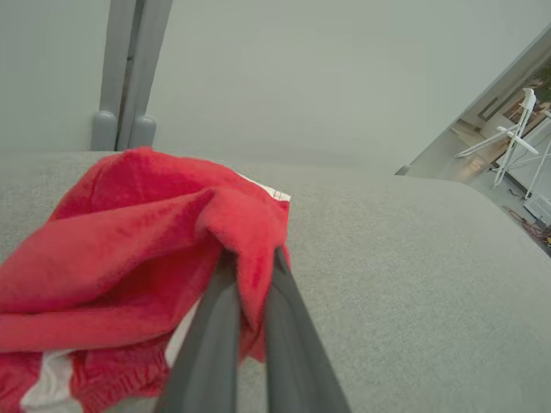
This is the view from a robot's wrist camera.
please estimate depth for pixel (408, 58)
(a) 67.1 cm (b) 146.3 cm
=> a
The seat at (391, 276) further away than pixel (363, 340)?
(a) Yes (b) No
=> a
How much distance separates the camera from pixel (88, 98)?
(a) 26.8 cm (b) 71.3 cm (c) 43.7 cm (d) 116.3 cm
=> c
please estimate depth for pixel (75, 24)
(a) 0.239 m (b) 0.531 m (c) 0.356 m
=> c
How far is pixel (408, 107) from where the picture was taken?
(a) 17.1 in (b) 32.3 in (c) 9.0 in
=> b
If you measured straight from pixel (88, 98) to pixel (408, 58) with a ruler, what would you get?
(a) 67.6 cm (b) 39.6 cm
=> a
